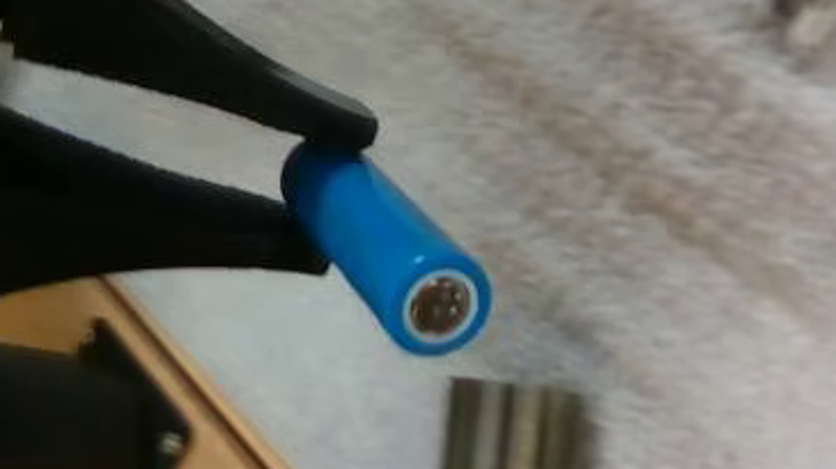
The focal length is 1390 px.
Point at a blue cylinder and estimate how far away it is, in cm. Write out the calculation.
Location: (421, 286)
Opposite edges: (350, 279), (420, 209)
Apparent span = sqrt((420 - 350)^2 + (279 - 209)^2) = 99 px
Physical span ≈ 1.7 cm
Depth = focal length * physical span / apparent span = 1390 * 1.7 / 99 = 23.9 cm
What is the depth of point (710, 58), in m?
0.408
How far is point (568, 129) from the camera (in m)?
0.438
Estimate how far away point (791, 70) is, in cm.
39.2
